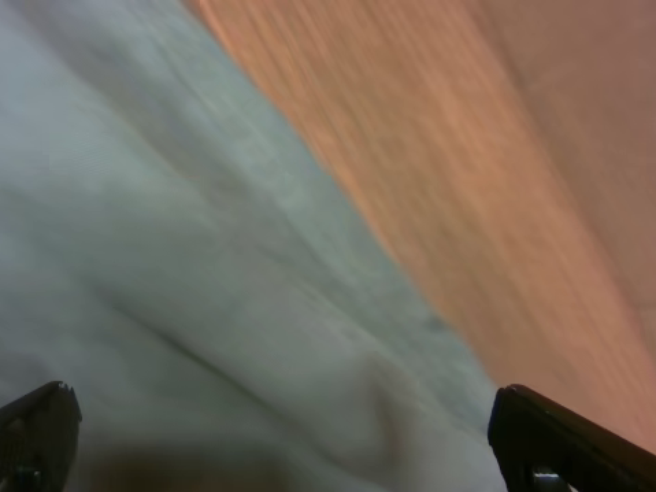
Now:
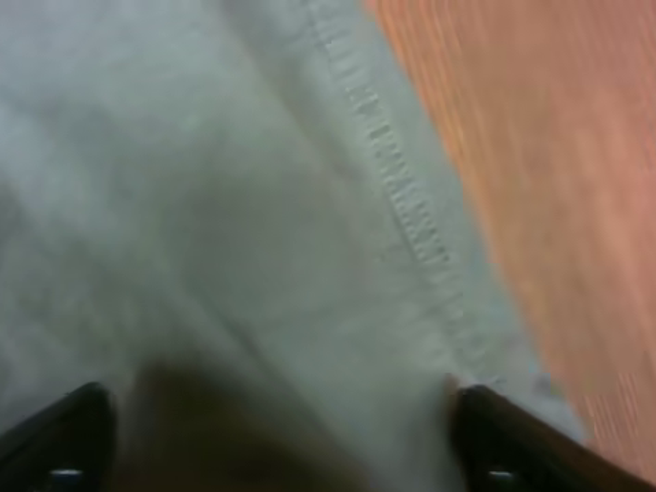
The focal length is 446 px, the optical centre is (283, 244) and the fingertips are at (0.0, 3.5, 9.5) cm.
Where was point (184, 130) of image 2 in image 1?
[89, 194]
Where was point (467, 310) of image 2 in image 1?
[360, 280]
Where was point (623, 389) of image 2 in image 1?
[500, 311]
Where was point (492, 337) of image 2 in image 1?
[386, 296]
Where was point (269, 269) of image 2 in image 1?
[184, 282]
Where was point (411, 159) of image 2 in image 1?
[286, 164]
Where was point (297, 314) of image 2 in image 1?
[217, 314]
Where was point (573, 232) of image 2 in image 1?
[433, 196]
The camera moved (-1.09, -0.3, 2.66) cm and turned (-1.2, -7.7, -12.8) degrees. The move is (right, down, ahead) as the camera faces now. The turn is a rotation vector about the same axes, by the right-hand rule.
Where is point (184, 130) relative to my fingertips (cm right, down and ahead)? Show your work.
In image 1: (89, 194)
Lens distortion: small, but there's too little parallax to triangulate reliably
Estimated depth ≈ 13.4 cm
Right of the camera = (x - centre x) · depth / focal length = (184 - 283) · 13.4 / 446 = -3.0 cm
Down from the camera = (y - centre y) · depth / focal length = (130 - 244) · 13.4 / 446 = -3.4 cm
From the fingertips = (right, down, depth) - fingertips = (-3.0, -3.4, 13.4) - (0.0, 3.5, 9.5) = (-3.0, -6.9, 3.9) cm
Would closing now pinch that exact spot? no
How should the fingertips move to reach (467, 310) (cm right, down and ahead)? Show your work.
In image 1: (360, 280)
Lens distortion: small
Without the rotation = (360, 280) rotated by (1.2, 7.7, 12.8) degrees = (414, 295)
Parallax in x = 414 - 467 = -53 px
Pixels from centre = 414 - 283 = 131 px
Depth = (focal length · move right - pixels from centre · move ahead) / parallax = (446 · (-1.09) - 131 · 2.66) / (-53) = (-486.14 - 348.46) / (-53) = -834.6 / (-53) = 15.7 cm
Right of the camera = (x - centre x) · depth / focal length = (467 - 283) · 15.7 / 446 = 6.5 cm
Down from the camera = (y - centre y) · depth / focal length = (310 - 244) · 15.7 / 446 = 2.3 cm
From the fingertips = (right, down, depth) - fingertips = (6.5, 2.3, 15.7) - (0.0, 3.5, 9.5) = (6.5, -1.2, 6.2) cm
Would closing now pinch that exact spot? no
